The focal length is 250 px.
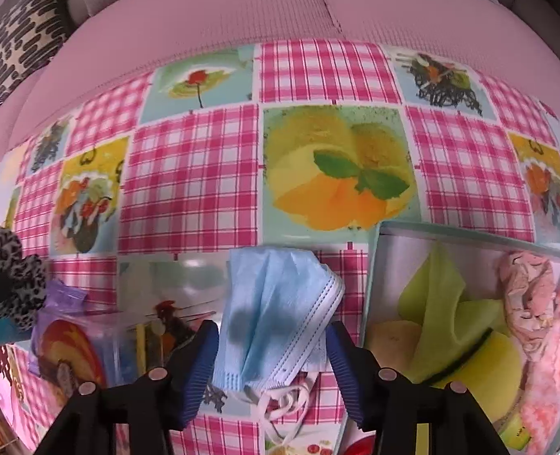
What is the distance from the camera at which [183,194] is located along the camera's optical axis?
0.18 meters

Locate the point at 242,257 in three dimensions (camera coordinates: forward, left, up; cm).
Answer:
(14.1, 2.1, -1.7)

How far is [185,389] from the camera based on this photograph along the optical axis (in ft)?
0.21

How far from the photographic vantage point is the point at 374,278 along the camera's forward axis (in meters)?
0.15

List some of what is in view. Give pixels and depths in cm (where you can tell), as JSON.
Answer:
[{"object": "tray", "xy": [382, 282], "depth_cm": 15.1}, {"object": "pink cloth", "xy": [552, 360]}, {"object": "yellow sponge", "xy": [502, 364]}, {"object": "clear box", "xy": [109, 352]}, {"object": "green cloth", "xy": [437, 295], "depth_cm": 12.1}]

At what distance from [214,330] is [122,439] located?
11.4cm

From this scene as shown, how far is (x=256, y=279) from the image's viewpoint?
135 millimetres

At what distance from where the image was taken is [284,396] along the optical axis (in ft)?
0.46

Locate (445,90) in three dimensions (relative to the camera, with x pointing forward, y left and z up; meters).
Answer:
(0.182, -0.163, 0.142)

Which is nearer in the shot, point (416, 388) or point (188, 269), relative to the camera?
point (416, 388)

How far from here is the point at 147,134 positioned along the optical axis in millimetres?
203

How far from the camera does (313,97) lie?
19.2cm

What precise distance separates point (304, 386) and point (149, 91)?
0.31 metres

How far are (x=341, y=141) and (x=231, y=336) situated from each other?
0.509ft

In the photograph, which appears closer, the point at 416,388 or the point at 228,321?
the point at 416,388

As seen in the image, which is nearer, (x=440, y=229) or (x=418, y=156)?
(x=440, y=229)

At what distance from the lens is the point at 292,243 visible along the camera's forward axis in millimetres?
167

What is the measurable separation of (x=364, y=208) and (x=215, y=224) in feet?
0.35
